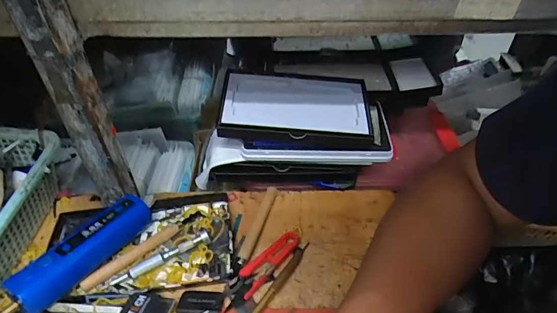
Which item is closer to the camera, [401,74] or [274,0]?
[274,0]

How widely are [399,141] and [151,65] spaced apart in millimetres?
470

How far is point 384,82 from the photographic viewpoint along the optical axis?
0.546m

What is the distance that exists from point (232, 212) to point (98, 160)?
0.478 ft

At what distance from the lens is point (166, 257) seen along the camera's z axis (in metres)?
0.370

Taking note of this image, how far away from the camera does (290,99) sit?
46.0 centimetres

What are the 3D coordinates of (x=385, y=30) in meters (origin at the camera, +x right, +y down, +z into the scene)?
(0.089, -0.105, 0.318)

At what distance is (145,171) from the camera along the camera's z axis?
1.964 feet

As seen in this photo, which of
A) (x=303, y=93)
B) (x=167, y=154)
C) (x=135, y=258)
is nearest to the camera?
(x=135, y=258)

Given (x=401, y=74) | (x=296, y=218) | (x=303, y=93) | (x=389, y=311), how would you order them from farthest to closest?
(x=401, y=74)
(x=303, y=93)
(x=296, y=218)
(x=389, y=311)

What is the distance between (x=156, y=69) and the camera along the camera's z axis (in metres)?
0.718

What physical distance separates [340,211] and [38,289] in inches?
11.45

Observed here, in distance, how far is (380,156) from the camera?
1.458ft

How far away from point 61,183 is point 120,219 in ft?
0.759

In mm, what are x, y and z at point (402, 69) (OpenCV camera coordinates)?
(179, -126, 552)

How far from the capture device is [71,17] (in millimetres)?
300

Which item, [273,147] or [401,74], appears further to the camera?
[401,74]

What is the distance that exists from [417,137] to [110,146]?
0.405 meters

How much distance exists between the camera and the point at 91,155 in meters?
0.361

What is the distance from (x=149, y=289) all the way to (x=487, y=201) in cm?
31.2

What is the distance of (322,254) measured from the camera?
384 mm

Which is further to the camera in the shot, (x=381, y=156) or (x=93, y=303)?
(x=381, y=156)

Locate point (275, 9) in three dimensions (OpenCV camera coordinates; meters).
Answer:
(-0.002, -0.114, 0.298)
